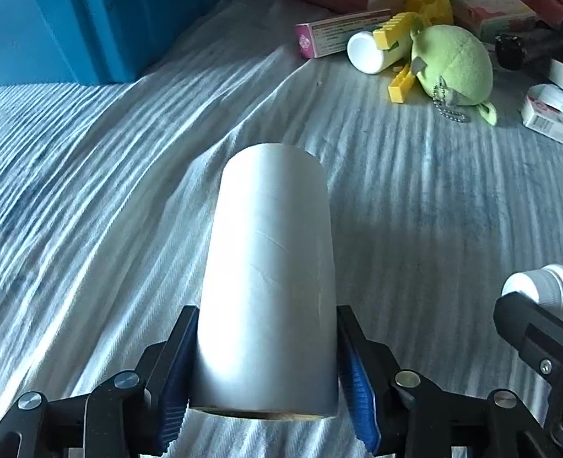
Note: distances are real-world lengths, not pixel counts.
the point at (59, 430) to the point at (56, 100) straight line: 264 millimeters.
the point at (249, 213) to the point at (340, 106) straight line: 132 millimeters.
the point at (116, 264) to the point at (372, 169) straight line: 140 millimeters.
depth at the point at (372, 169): 179 millimeters.
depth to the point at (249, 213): 110 millimeters.
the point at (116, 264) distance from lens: 147 millimeters.
